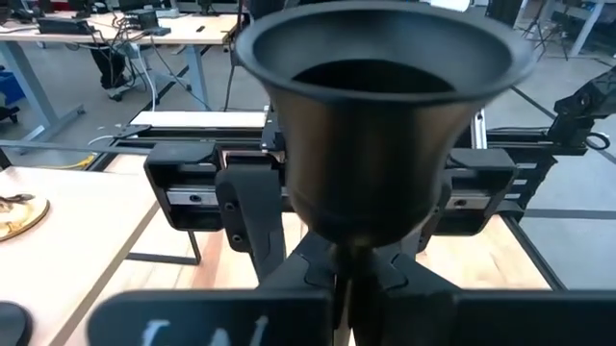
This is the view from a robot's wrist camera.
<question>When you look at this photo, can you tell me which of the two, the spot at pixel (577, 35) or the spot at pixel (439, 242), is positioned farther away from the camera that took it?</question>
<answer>spot at pixel (577, 35)</answer>
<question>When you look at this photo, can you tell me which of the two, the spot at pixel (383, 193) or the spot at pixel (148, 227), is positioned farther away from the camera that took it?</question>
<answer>spot at pixel (148, 227)</answer>
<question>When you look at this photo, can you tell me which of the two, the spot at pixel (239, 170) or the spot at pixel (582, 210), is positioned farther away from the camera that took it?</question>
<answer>spot at pixel (582, 210)</answer>
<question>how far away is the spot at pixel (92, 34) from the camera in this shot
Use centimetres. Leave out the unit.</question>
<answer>168.8</answer>
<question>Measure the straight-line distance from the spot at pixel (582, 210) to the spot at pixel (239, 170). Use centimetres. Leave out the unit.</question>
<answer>230.9</answer>
